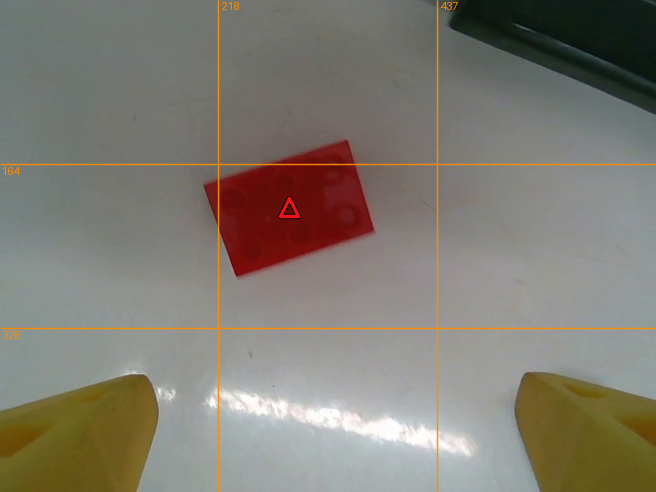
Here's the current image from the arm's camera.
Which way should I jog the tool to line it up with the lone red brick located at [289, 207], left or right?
left
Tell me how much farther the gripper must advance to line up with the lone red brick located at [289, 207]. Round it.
roughly 5 centimetres
